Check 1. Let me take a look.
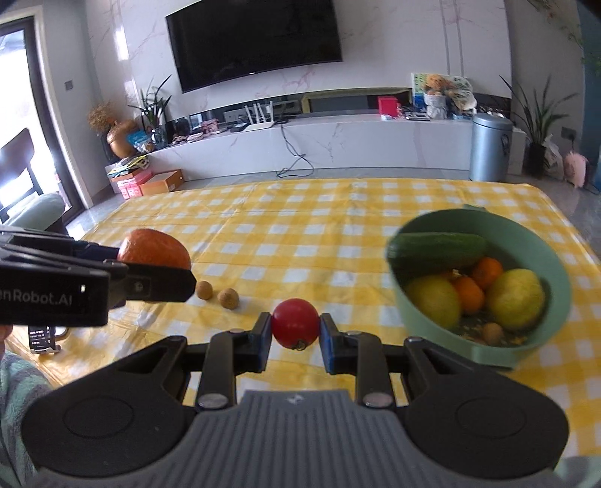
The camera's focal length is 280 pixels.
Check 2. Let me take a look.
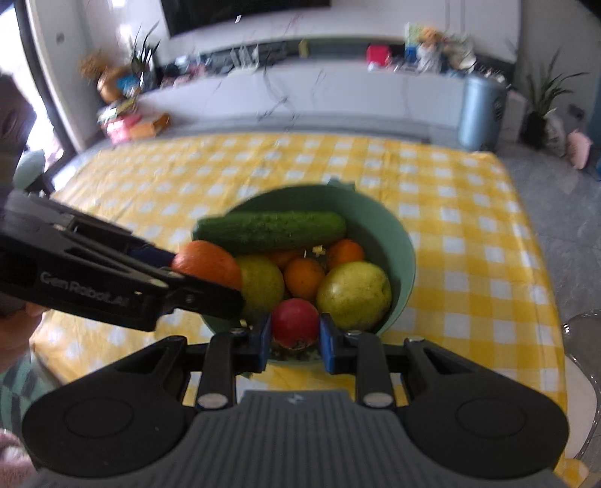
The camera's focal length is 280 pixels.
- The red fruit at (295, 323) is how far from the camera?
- around 0.14m
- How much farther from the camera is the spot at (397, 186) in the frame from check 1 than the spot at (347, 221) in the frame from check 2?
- 0.24m
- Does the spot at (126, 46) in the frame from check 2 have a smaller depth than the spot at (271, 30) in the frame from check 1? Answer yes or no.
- no
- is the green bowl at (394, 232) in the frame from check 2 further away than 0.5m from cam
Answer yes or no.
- no
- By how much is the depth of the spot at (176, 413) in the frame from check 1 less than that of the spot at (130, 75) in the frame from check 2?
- 1.78m
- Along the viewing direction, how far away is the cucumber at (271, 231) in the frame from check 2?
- around 0.25m
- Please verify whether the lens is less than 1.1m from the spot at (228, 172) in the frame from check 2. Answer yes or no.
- yes
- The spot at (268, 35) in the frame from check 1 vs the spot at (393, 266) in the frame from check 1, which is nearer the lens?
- the spot at (393, 266) in the frame from check 1
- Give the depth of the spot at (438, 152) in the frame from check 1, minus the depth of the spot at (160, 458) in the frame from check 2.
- 1.48m
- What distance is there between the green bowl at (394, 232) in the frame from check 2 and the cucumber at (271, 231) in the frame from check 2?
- around 0.12m
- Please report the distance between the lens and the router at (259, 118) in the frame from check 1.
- around 1.87m
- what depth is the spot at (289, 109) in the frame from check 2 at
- around 1.65m
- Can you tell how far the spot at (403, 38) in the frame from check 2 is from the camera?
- around 1.28m
